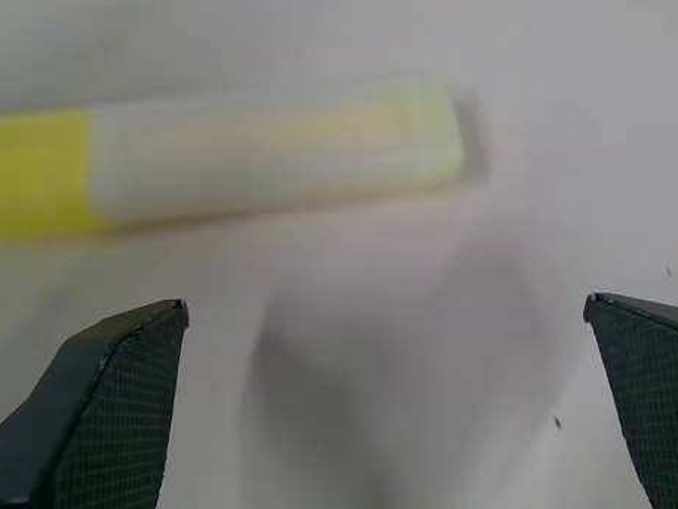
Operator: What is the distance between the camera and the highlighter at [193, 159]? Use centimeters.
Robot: 12.1 centimeters.
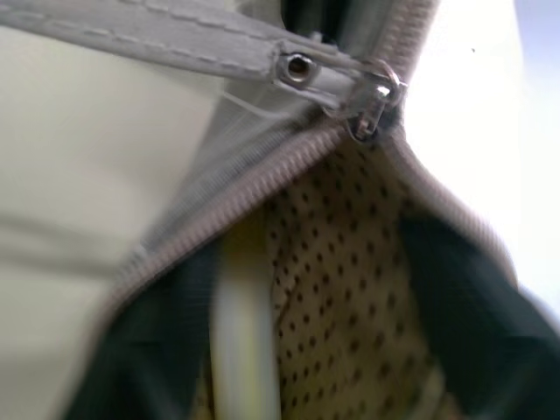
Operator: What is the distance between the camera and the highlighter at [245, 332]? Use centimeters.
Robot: 10.1 centimeters.
